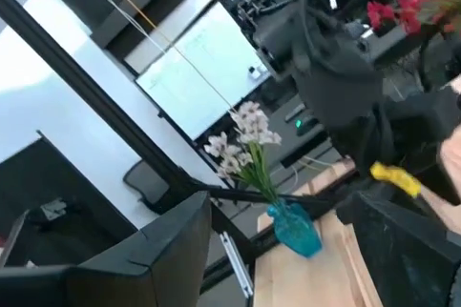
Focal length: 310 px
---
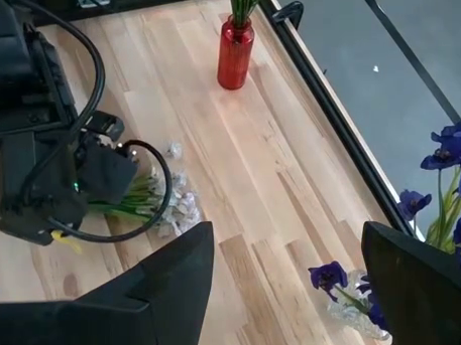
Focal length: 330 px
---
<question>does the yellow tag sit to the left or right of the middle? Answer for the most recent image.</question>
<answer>Left</answer>
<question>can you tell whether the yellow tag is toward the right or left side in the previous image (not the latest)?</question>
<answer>Right</answer>
